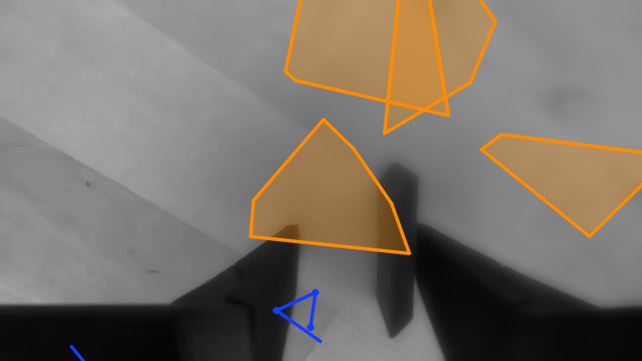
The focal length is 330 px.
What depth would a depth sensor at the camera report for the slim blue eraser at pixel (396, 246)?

3.6 inches

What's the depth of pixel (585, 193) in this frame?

4.2 inches

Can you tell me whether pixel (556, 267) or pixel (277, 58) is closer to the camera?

pixel (277, 58)

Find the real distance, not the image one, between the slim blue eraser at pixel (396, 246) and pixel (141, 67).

3.4 inches

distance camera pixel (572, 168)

4.1 inches

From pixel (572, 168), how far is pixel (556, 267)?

1.4 inches

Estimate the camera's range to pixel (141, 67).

3.5 inches

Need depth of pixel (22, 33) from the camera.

3.3 inches

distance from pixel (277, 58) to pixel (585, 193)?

4.3 inches

